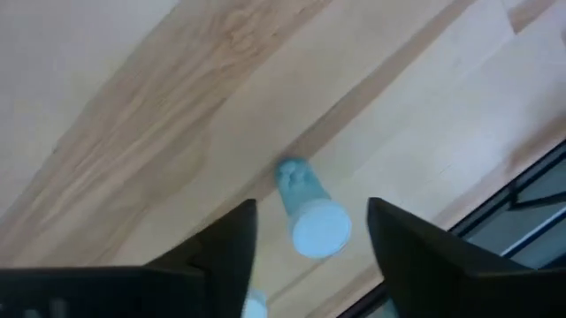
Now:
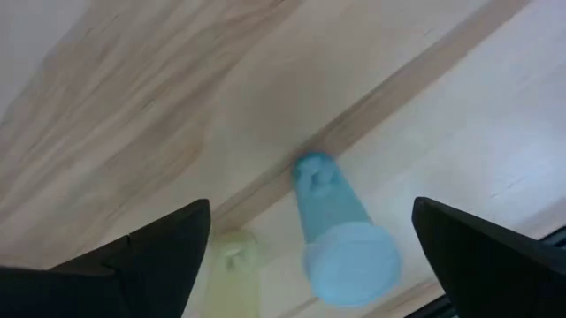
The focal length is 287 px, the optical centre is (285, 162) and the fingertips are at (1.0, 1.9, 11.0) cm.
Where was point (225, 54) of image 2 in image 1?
[220, 91]
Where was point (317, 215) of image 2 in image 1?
[294, 203]
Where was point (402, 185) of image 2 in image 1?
[360, 178]
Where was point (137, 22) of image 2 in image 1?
[156, 72]
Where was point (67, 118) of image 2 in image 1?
[104, 144]
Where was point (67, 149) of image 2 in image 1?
[102, 168]
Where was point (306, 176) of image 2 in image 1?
[286, 176]
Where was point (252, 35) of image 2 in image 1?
[240, 76]
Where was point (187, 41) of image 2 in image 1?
[192, 83]
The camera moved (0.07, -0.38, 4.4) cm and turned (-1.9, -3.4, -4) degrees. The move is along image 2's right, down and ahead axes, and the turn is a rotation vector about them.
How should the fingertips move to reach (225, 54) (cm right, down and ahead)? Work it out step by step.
Same point in image 1: (220, 91)
Lens distortion: small
With the camera's turn undone = (220, 91) rotated by (1.9, 3.4, 4) degrees = (243, 78)
Parallax in y = 78 - 54 = 24 px
Pixels from centre = 78 - 162 = -84 px
Depth = (focal length * move down - pixels from centre * move ahead) / parallax = (287 * (-0.38) - (-84) * 4.4) / 24 = (-109.06 - (-369.6)) / 24 = 260.54 / 24 = 10.9 cm
Right of the camera = (x - centre x) * depth / focal length = (225 - 285) * 10.9 / 287 = -2.3 cm
Down from the camera = (y - centre y) * depth / focal length = (54 - 162) * 10.9 / 287 = -4.1 cm
Offset = (right, down, depth) - fingertips = (-2.3, -4.1, 10.9) - (1.0, 1.9, 11.0) = (-3.3, -6.0, -0.1) cm
Is that point where the fingertips would close? no
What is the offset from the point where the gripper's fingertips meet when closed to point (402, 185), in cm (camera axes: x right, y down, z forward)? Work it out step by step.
Same point in image 1: (360, 178)
Lens distortion: small
With the camera's turn undone = (360, 178) rotated by (1.9, 3.4, 4) degrees = (377, 175)
Parallax in x = 377 - 402 = -25 px
Pixels from centre = 377 - 285 = 92 px
Depth = (focal length * move right - pixels from centre * move ahead) / parallax = (287 * 0.07 - 92 * 4.4) / (-25) = (20.09 - 404.8) / (-25) = -384.71 / (-25) = 15.4 cm
Right of the camera = (x - centre x) * depth / focal length = (402 - 285) * 15.4 / 287 = 6.3 cm
Down from the camera = (y - centre y) * depth / focal length = (185 - 162) * 15.4 / 287 = 1.2 cm
Offset = (right, down, depth) - fingertips = (6.3, 1.2, 15.4) - (1.0, 1.9, 11.0) = (5.3, -0.7, 4.4) cm
Is that point where the fingertips would close? no
